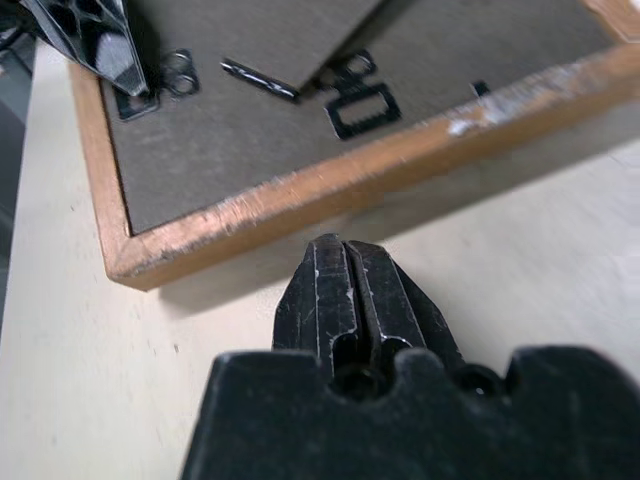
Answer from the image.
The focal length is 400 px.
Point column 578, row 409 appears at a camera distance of 0.048 m.
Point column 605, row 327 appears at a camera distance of 0.101 m.
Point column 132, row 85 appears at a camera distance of 0.139 m.
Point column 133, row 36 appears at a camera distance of 0.152 m.
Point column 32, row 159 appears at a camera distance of 0.186 m.
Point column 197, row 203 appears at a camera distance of 0.124 m.
